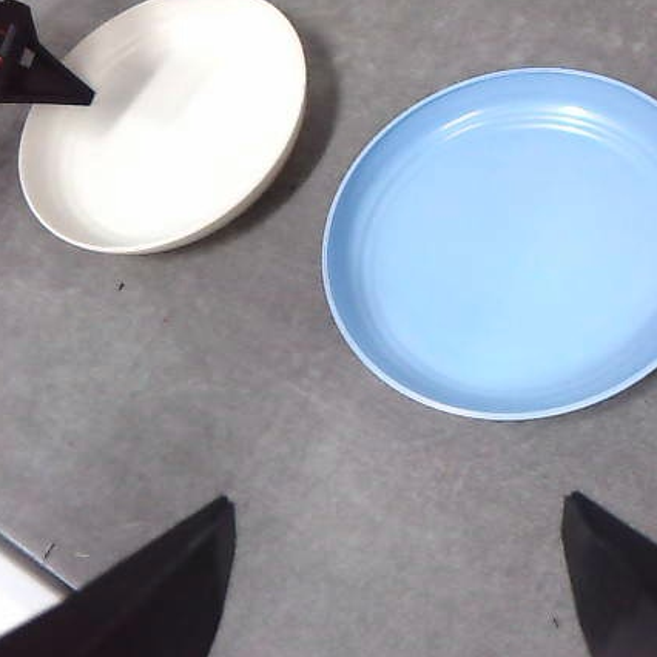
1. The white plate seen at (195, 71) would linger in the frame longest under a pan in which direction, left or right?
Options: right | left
left
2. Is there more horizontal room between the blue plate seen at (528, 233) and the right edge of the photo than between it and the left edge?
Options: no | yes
no
